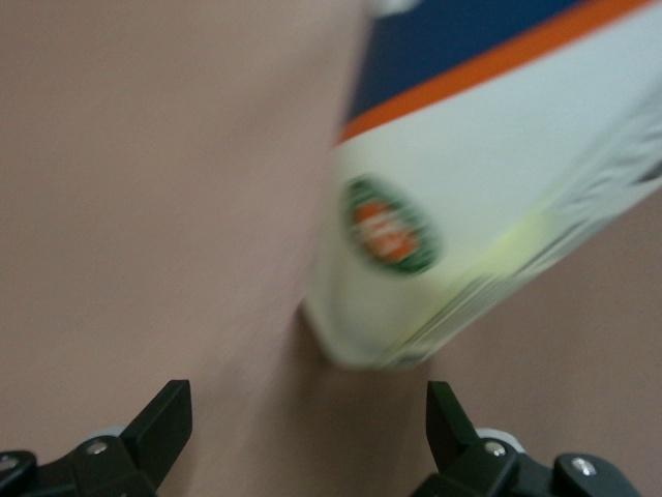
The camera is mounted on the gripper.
What is the depth value of point (317, 276), in meters? Leave out the unit.
0.162

What is the depth value of point (216, 18), in meters? Leave out the unit.
0.317

What is the depth value of point (194, 326), in meters? Leave out the unit.
0.197

